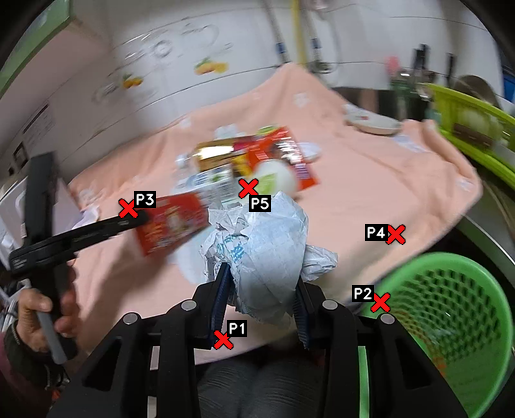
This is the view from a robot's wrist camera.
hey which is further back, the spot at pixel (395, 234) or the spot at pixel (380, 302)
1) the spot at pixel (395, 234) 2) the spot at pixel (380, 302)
1) the spot at pixel (395, 234)
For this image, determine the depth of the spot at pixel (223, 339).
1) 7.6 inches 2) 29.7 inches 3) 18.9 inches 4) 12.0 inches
1) 7.6 inches
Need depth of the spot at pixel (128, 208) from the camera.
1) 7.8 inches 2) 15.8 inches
1) 7.8 inches
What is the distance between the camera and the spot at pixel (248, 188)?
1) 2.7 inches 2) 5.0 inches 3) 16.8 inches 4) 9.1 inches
4) 9.1 inches
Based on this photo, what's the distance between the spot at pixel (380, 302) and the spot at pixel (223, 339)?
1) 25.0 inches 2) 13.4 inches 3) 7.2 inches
3) 7.2 inches
